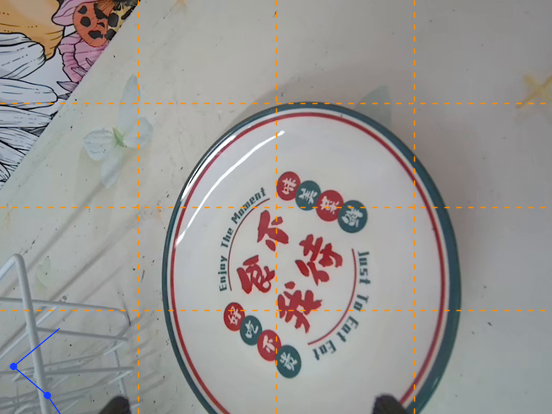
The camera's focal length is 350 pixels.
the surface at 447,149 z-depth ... 8 inches
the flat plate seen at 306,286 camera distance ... 9 inches
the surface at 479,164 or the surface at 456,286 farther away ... the surface at 479,164
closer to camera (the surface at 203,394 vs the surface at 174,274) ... the surface at 203,394
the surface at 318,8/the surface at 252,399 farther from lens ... the surface at 318,8
